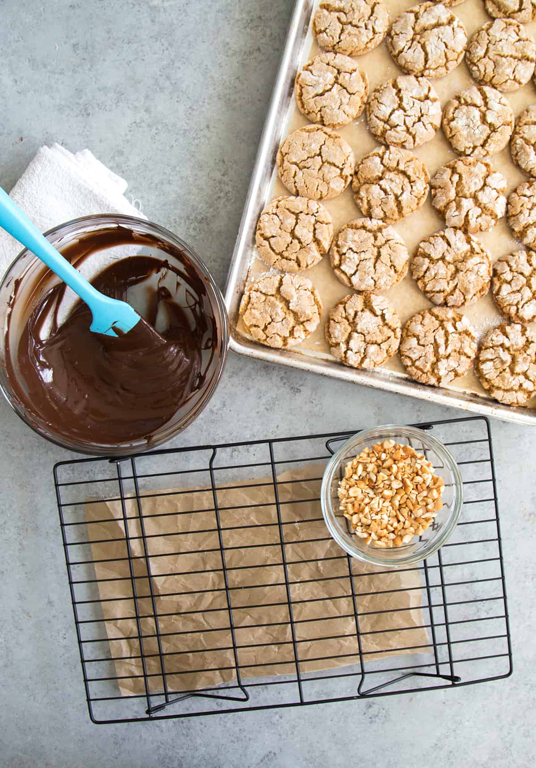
What depth does the camera see the peanut butter cookie near [280, 309] at?
703 mm.

Say the depth of the small glass bowl near [415, 543].
692 mm.

Please report the distance between the lens and the parchment paper liner near [245, 587].
723 mm.

Estimate how far point [500, 74] lies from the melted chocolate near [115, 365] in the physical scene.
422 mm.

I want to know how far point [269, 422] is from the camera.
751 mm.

